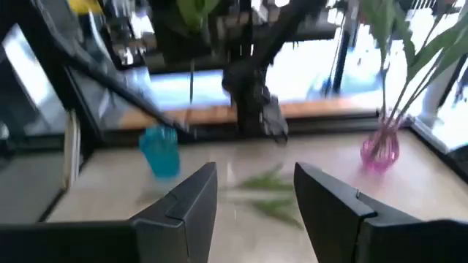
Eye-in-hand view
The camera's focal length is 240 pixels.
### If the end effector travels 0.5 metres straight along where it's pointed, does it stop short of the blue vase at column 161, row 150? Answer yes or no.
no

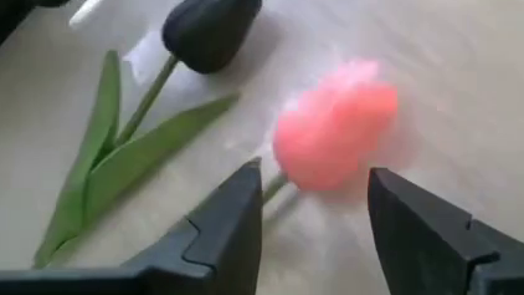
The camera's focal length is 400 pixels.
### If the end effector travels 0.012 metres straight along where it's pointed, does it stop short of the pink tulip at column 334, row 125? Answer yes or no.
yes

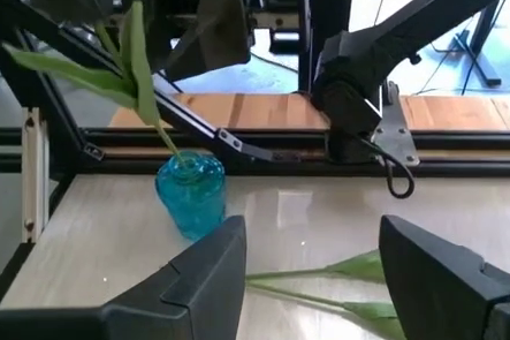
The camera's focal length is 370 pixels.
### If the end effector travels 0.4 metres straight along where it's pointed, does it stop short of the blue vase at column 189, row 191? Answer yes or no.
no

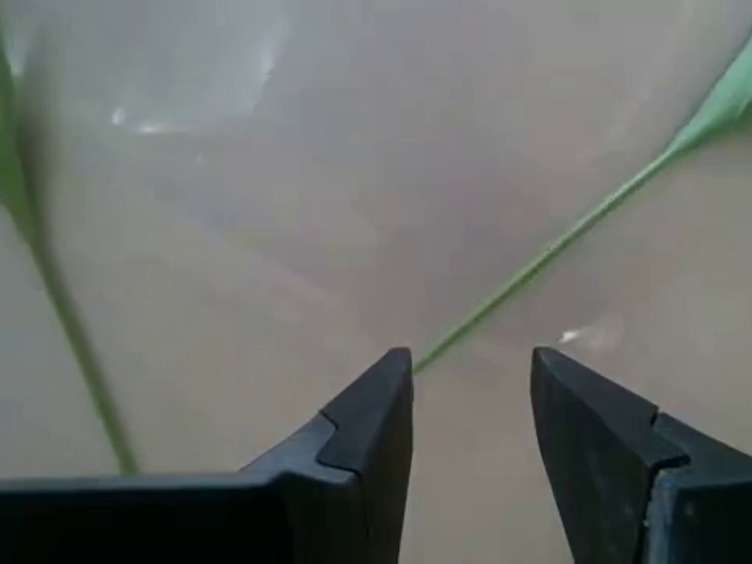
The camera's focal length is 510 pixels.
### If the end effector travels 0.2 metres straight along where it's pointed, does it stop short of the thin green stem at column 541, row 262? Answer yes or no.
no

